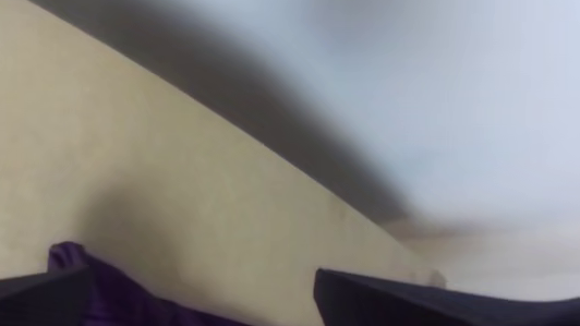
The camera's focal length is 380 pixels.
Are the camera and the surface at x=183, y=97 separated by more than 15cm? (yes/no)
Yes.
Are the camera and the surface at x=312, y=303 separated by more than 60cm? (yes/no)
No.
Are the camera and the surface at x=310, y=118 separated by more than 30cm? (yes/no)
Yes.
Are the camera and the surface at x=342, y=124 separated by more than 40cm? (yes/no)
Yes.
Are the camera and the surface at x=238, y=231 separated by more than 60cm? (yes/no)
No.
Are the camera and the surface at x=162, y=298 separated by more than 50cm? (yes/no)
No.
